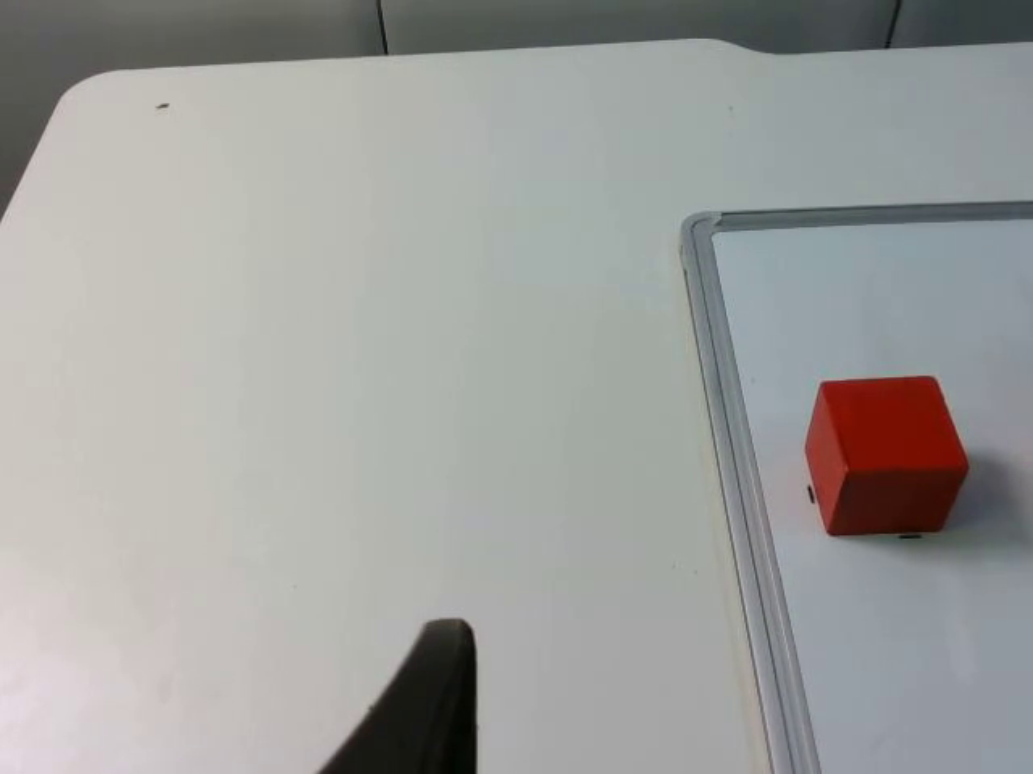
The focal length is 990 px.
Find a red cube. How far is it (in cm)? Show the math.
Pixel: (888, 460)
Edges: (808, 459), (964, 452)
Size in pixels = √((964 − 808)² + (459 − 452)²) = 156 px
Real size ≈ 7.0 cm
Depth = focal length × real size ÷ size in pixels = 990 × 7.0 ÷ 156 = 44.4 cm
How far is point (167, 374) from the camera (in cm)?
53.5
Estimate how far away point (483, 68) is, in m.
0.737
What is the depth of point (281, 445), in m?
0.498
